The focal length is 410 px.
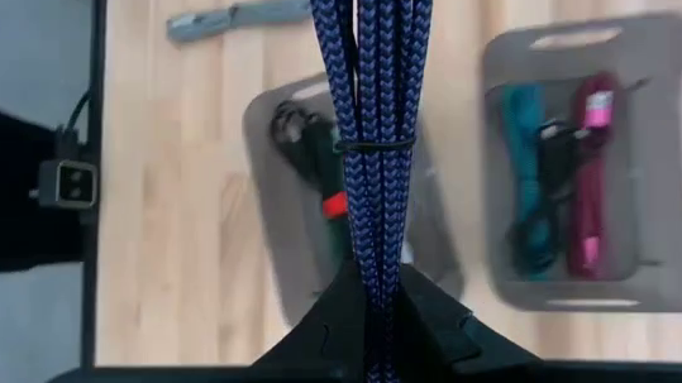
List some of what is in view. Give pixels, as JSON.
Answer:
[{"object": "bundled purple cable", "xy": [372, 118]}]

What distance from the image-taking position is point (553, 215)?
0.334 m

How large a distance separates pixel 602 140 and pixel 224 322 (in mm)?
385

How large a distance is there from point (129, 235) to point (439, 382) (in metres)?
0.459

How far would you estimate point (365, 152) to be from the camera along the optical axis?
0.089m

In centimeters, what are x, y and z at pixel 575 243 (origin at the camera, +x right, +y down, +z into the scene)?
(19.1, 4.3, 33.3)

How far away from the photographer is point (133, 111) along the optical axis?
1.515 ft

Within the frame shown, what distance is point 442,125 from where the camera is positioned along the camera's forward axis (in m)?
0.384

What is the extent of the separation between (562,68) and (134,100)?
436 millimetres

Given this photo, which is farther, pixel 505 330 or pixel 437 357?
pixel 505 330

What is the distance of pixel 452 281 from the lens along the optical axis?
370mm

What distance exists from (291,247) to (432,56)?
227 mm

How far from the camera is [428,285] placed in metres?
0.089

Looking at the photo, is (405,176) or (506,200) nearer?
(405,176)

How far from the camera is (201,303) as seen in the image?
0.423 m

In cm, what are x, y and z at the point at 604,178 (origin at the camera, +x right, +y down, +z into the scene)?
(22.0, -1.0, 34.2)

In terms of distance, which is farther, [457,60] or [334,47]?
[457,60]

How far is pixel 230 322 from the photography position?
1.360 feet
